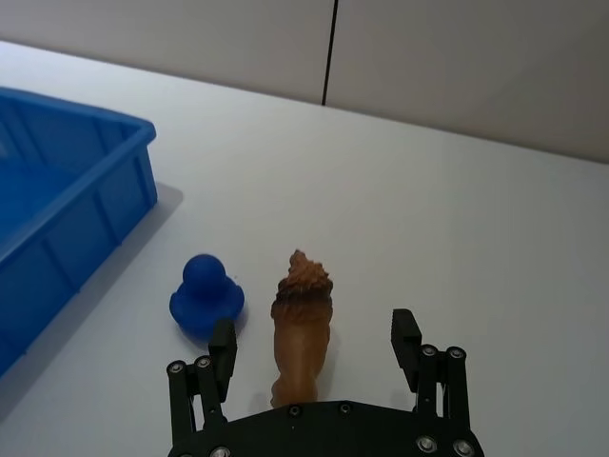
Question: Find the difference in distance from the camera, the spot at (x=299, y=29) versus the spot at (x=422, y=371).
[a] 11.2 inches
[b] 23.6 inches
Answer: [a] 11.2 inches

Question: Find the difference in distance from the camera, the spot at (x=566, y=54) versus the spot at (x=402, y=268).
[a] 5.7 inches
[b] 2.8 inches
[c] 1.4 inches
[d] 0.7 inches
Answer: [b] 2.8 inches

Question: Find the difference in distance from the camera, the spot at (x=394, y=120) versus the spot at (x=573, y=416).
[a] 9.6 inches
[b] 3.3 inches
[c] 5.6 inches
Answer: [a] 9.6 inches

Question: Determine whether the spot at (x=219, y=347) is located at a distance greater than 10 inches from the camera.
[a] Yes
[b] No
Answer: [b] No

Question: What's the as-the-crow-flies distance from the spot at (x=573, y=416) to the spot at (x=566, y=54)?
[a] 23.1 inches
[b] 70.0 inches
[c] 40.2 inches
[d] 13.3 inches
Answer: [d] 13.3 inches

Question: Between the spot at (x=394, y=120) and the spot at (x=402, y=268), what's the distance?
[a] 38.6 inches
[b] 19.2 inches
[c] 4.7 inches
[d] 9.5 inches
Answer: [d] 9.5 inches

